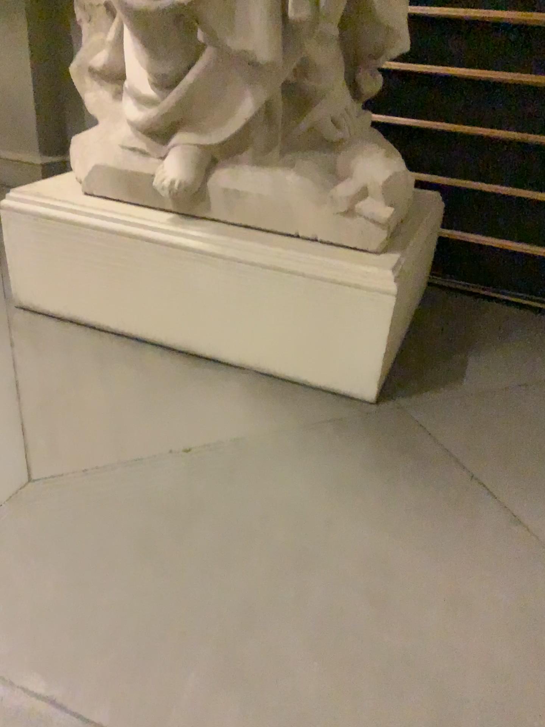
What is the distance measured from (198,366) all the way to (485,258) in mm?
1742

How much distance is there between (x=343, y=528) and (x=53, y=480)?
0.81 meters

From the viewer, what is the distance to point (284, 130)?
216 centimetres

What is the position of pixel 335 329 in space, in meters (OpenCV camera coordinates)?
(0.22, -0.09, 2.09)

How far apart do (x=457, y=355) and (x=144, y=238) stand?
136cm

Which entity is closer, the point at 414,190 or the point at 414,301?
the point at 414,301

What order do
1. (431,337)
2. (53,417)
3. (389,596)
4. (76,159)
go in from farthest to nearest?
(431,337)
(76,159)
(53,417)
(389,596)

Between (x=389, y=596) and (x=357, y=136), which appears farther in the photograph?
(x=357, y=136)

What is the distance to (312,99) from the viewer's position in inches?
84.0

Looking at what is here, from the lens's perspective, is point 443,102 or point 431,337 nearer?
point 431,337

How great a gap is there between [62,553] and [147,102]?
1.61 meters

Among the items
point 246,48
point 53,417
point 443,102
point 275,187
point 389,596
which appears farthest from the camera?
point 443,102

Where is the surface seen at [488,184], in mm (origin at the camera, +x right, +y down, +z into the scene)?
(1090, -859, 3033)

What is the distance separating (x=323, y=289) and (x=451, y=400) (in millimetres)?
647

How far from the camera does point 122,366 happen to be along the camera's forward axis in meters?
2.25

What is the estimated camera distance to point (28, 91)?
3932mm

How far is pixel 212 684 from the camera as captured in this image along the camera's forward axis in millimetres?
1189

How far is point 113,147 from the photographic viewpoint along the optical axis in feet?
7.79

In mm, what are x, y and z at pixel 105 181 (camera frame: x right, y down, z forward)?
(-648, -676, 2348)

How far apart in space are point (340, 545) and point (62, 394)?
1085 millimetres

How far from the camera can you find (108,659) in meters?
1.23

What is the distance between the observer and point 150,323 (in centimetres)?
238

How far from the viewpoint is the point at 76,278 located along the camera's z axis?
243cm
